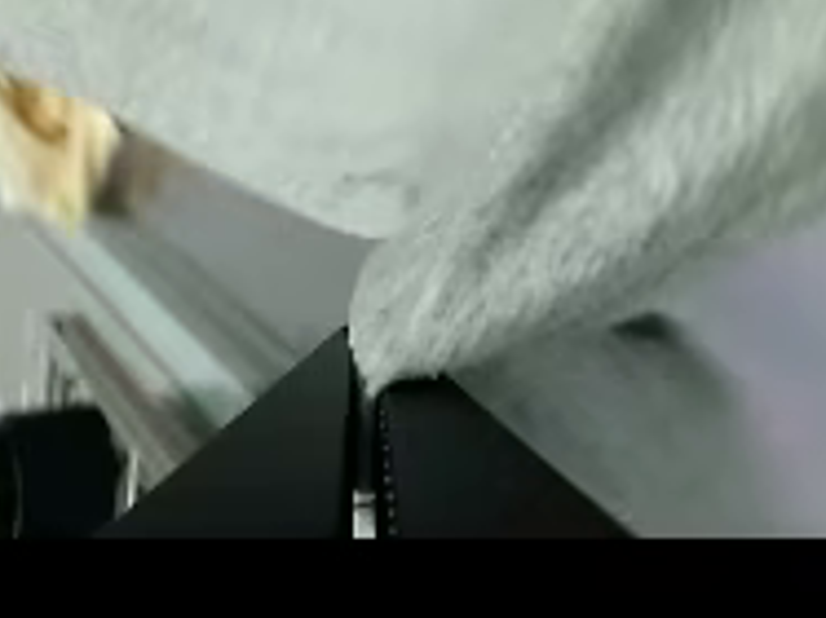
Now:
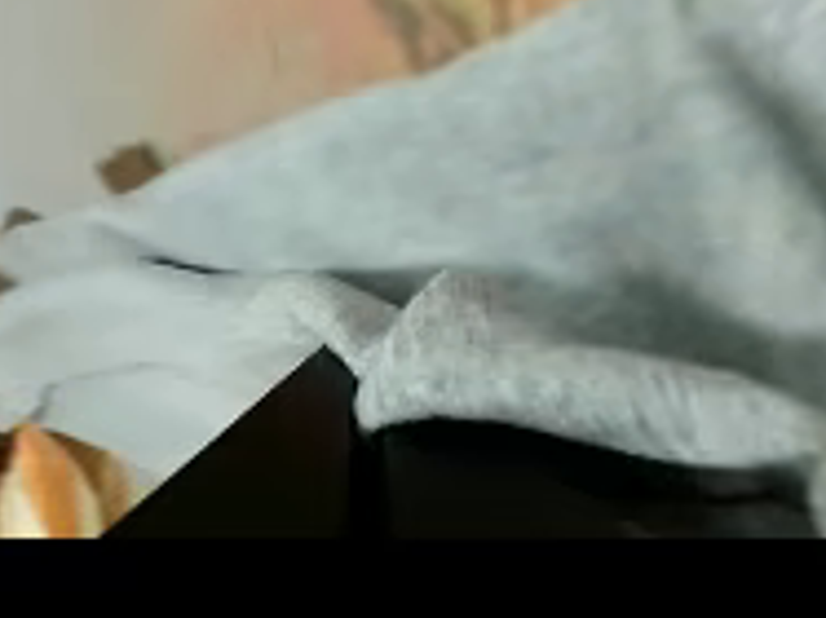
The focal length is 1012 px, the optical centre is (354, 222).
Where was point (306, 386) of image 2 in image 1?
on the gripper
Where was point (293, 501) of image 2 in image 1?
on the gripper
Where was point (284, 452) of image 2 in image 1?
on the gripper
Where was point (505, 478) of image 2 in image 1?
on the gripper
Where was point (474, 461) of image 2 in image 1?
on the gripper
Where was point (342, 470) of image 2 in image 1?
on the gripper
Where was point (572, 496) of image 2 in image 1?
on the gripper
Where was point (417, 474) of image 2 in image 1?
on the gripper
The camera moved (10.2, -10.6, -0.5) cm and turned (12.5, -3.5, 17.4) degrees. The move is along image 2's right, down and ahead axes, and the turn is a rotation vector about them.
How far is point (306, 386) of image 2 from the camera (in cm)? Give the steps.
Same point in image 1: it moves with the camera, so can't triangulate
Estimated depth ≈ 16.4 cm
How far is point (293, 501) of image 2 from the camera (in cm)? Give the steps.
Same point in image 1: it moves with the camera, so can't triangulate
Estimated depth ≈ 12.9 cm
